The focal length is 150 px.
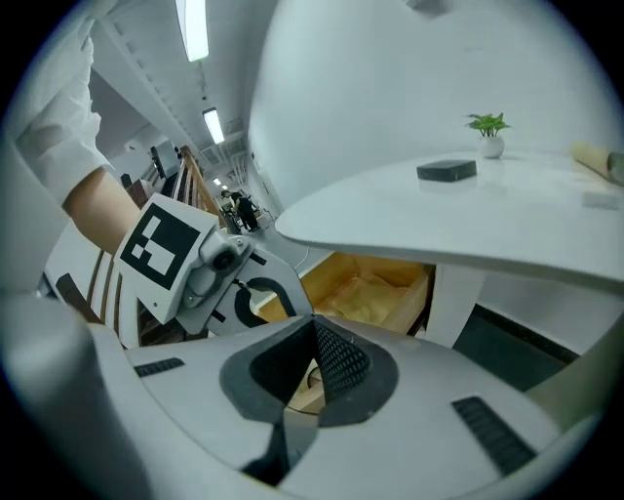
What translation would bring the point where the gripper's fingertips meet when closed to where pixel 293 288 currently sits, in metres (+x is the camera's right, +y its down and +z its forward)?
(-0.011, -0.012, 0.031)

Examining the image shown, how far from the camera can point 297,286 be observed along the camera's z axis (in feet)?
0.456

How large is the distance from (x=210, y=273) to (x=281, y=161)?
7.395 feet

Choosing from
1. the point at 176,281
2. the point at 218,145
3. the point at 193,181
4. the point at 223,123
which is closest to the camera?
the point at 176,281

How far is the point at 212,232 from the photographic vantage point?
106 mm

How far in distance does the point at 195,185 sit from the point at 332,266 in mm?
2912

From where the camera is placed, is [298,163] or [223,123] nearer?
[298,163]

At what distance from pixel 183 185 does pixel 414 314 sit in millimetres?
2618

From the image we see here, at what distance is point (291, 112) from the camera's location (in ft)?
3.555

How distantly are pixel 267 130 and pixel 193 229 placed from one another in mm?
2409

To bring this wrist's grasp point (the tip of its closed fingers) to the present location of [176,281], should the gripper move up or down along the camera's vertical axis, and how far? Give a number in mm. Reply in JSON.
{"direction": "up", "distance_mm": 25}

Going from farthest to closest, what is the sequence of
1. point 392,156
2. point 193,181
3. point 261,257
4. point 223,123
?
point 223,123 → point 193,181 → point 392,156 → point 261,257

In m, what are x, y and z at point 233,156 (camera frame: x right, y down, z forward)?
(-2.607, -2.918, 4.065)

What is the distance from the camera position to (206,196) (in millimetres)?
2752

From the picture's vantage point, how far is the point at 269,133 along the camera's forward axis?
5.788ft

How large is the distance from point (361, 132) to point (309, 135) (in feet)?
1.929

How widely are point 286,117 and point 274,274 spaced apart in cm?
171.0

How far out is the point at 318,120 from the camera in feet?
2.878

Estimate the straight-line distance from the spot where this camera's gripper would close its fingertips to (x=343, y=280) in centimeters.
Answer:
31.9

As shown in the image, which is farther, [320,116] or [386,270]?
[320,116]

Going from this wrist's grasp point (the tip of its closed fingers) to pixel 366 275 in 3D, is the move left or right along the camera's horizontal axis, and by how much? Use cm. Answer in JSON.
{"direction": "right", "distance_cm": 15.4}

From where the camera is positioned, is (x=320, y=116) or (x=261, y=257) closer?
(x=261, y=257)

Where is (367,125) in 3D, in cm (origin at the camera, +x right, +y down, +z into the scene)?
(27.8, -61.8, 60.9)

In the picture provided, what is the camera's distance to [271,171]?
2649mm

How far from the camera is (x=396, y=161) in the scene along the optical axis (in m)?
0.601

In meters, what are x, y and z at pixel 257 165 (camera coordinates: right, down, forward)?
(-1.463, -2.128, 3.501)

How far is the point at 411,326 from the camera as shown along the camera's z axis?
0.707 ft
